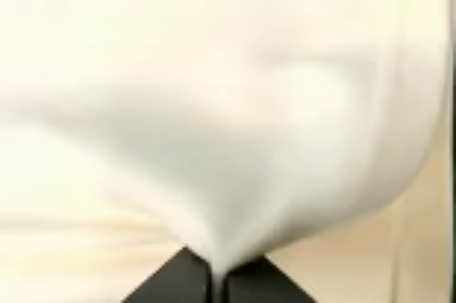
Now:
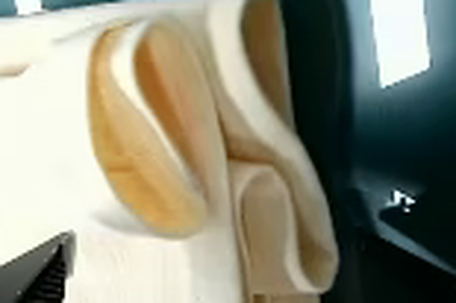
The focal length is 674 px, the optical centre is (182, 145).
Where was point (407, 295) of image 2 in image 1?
on the gripper
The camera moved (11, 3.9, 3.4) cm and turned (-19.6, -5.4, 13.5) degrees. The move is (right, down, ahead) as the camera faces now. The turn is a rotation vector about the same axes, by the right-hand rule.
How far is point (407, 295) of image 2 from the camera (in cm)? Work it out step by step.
Same point in image 1: it moves with the camera, so can't triangulate
Depth by eye ~ 13.3 cm
